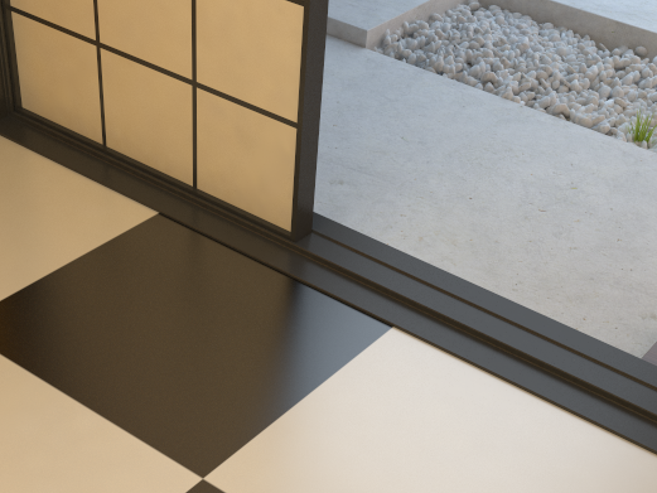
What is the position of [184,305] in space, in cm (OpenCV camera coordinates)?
(-30, 12, 233)

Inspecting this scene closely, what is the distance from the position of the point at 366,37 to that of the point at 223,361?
6.27ft

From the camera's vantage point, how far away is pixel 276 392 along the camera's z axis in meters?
2.11

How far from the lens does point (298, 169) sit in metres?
2.43

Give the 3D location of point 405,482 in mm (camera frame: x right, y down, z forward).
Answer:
(136, 414, 1929)

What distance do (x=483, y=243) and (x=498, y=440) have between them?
2.97ft

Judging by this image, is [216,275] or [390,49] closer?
[216,275]

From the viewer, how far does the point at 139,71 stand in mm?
2634

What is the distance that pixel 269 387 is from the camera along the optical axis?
2.12m

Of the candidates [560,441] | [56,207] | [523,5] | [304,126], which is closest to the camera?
[560,441]

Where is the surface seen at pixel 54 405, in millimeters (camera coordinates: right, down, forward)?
(-508, 293, 2034)

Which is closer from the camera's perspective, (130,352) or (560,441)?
(560,441)

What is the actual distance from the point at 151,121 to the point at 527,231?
1.00 metres

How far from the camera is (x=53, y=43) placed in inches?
109

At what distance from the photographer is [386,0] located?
13.3ft

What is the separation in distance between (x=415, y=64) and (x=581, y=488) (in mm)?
2192

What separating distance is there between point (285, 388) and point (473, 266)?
0.82 metres

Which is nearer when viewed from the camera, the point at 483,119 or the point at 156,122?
the point at 156,122

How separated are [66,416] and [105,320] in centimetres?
30

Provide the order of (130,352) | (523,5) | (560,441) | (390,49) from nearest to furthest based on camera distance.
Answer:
(560,441), (130,352), (390,49), (523,5)

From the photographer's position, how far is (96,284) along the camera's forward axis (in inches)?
93.2

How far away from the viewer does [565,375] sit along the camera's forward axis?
2.19m

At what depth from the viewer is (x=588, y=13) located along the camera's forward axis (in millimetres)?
4096
